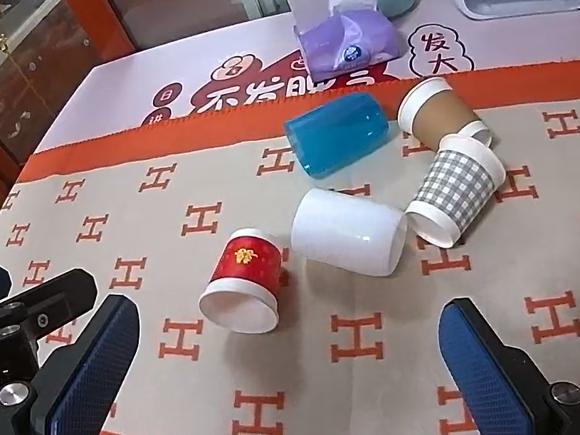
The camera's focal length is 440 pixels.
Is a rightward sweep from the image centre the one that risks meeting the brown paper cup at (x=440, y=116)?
yes
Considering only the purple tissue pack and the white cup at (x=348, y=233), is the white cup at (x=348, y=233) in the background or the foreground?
the foreground
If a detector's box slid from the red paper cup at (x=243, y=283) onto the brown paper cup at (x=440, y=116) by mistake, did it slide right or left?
right
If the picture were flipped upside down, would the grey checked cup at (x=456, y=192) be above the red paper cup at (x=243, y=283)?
no
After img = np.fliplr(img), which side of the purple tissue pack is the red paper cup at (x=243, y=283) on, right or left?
right
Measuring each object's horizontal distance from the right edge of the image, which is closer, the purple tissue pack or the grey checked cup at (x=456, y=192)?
the grey checked cup
